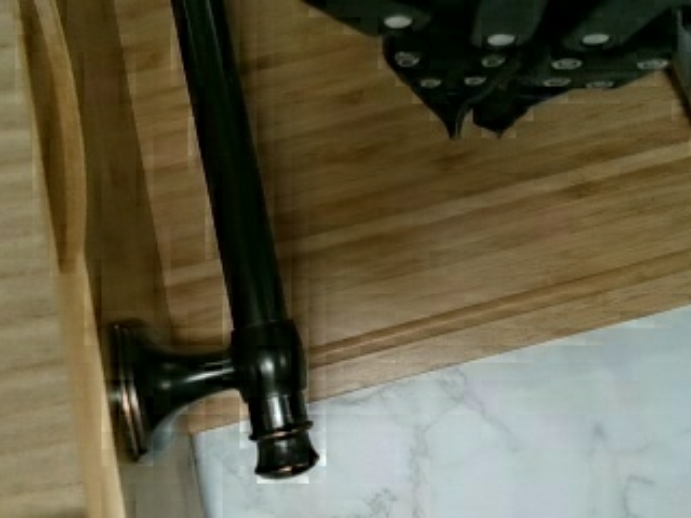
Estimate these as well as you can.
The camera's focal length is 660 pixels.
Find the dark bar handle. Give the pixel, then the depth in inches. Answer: column 234, row 203, 10.3 inches
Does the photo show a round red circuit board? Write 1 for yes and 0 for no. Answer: 0
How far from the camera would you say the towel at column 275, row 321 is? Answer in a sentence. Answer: I can't spot any towel.
